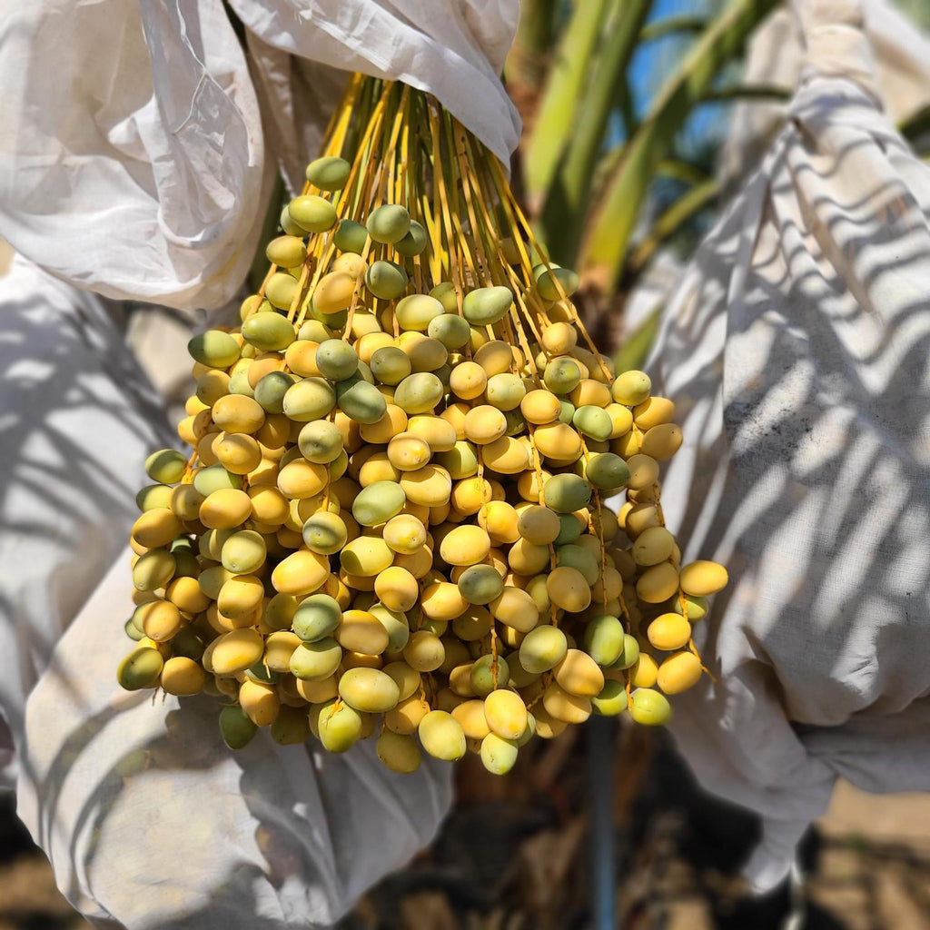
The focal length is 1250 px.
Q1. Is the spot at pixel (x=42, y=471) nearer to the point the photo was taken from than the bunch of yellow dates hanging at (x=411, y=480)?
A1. no

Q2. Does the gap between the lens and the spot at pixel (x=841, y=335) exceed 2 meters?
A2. no

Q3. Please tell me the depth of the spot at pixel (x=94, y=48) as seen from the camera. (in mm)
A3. Depth: 858 millimeters.

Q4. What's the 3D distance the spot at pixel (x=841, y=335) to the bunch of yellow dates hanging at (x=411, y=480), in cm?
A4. Roughly 35.0 centimeters.

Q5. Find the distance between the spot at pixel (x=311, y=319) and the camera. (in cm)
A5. It's about 80.1 centimeters away.

